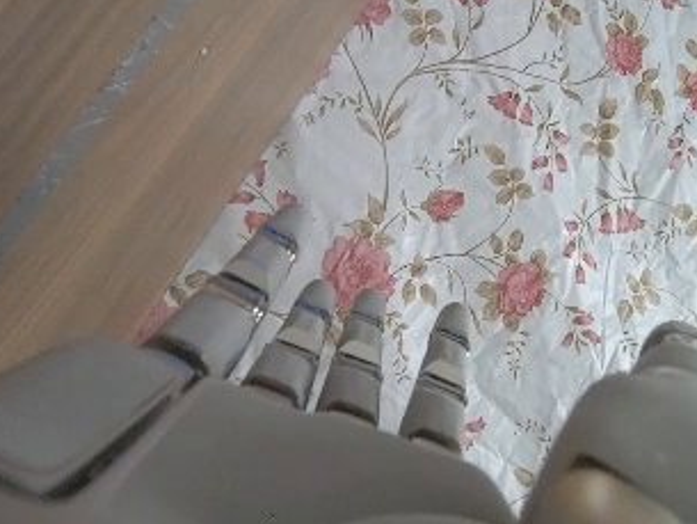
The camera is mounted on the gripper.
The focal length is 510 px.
The camera is separated from the surface at (x=430, y=124) by 21.5 inches.
As the crow flies, the surface at (x=474, y=344) to the surface at (x=430, y=124) is 8.8 inches.
From where the picture was taken, the surface at (x=97, y=83) is about 9.4 inches away.
Looking through the camera, the surface at (x=108, y=397) is about 2.8 inches away.
